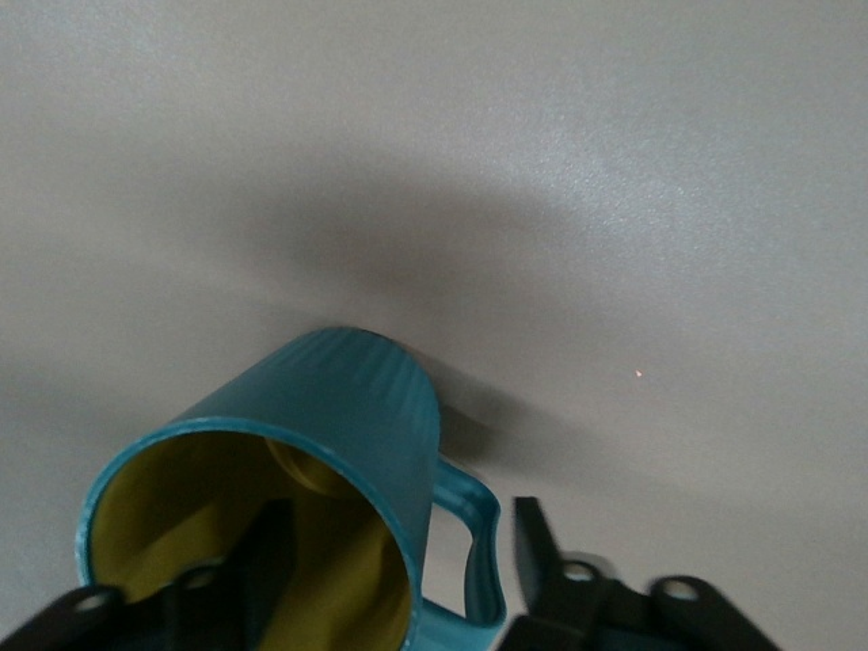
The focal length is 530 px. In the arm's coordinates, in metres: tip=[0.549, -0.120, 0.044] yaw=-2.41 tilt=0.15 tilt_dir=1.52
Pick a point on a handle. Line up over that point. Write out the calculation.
Handle: pixel (478, 556)
Spot straight below the gripper: (422, 450)
Gap right in the image ≈ 0.022 m
Gap up in the image ≈ -0.021 m
Image right, in the arm's axes = (cos(yaw), sin(yaw)) = (cos(-2.41), sin(-2.41)) = (-0.744, -0.668)
Image up, in the arm's axes = (-sin(yaw), cos(yaw)) = (0.668, -0.744)
Move = gap right × image right + gap up × image up = 0.022 × (-0.744, -0.668) + (-0.021) × (0.668, -0.744) = (-0.030, 0.001) m
Goal = tip + move = (0.549, -0.120) + (-0.030, 0.001) = (0.519, -0.119) m
Distance to move = √((-0.030)² + 0.001²) = 0.030 m
Lined up before moving (within 0.02 m)? 0.030 ≥ 0.02, so no
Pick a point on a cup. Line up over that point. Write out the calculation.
Cup: pixel (341, 407)
Spot straight below the gripper: (422, 450)
Gap right in the image ≈ -0.012 m
Gap up in the image ≈ 0.045 m
Image right, in the arm's axes = (cos(yaw), sin(yaw)) = (cos(-2.41), sin(-2.41)) = (-0.744, -0.668)
Image up, in the arm's axes = (-sin(yaw), cos(yaw)) = (0.668, -0.744)
Move = gap right × image right + gap up × image up = -0.012 × (-0.744, -0.668) + 0.045 × (0.668, -0.744) = (0.039, -0.025) m
Goal = tip + move = (0.549, -0.120) + (0.039, -0.025) = (0.588, -0.145) m
Distance to move = √(0.039² + (-0.025)²) = 0.046 m
Lined up before moving (within 0.02 m)? 0.046 ≥ 0.02, so no
